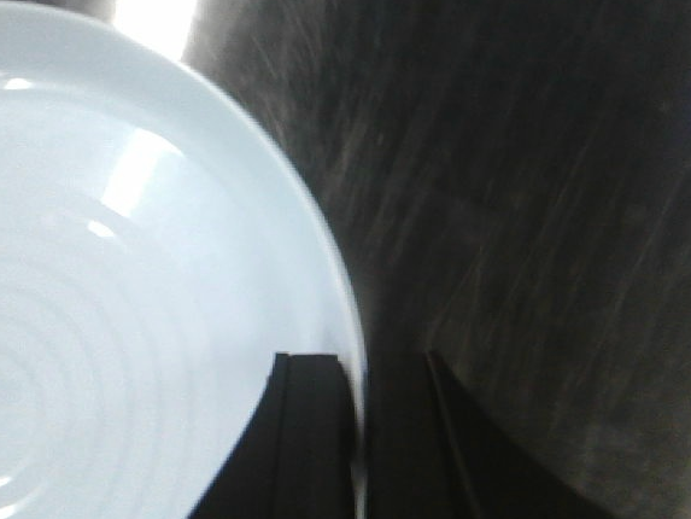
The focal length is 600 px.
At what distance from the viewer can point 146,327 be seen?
0.16m

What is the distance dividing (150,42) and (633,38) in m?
0.14

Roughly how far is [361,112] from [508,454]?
108 mm

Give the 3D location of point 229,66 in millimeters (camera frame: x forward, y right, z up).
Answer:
(170, -33, 55)

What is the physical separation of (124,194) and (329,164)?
2.17 inches

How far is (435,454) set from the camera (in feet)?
0.28

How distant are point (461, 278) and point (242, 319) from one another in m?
0.06

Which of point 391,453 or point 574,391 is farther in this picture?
point 574,391

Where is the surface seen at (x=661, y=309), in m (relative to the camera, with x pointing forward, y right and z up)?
(0.152, 0.079, -0.012)

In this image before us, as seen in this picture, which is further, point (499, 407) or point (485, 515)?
point (499, 407)

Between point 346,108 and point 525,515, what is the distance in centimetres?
12.3

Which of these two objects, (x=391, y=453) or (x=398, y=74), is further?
(x=398, y=74)

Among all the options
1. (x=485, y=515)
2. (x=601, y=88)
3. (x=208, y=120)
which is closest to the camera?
(x=485, y=515)

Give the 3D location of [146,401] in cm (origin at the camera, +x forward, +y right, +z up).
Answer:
(15.8, -5.1, -3.6)

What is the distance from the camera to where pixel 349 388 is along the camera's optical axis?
4.12 inches

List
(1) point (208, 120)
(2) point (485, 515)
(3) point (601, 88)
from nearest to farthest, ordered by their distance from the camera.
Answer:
(2) point (485, 515)
(1) point (208, 120)
(3) point (601, 88)

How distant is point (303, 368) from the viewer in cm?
10.9

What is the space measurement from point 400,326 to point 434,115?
58mm

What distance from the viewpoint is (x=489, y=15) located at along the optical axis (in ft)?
0.54

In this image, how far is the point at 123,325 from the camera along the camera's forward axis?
0.523ft

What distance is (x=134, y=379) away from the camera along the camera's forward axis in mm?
159

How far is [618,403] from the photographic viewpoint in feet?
0.49

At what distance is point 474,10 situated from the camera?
16.5cm
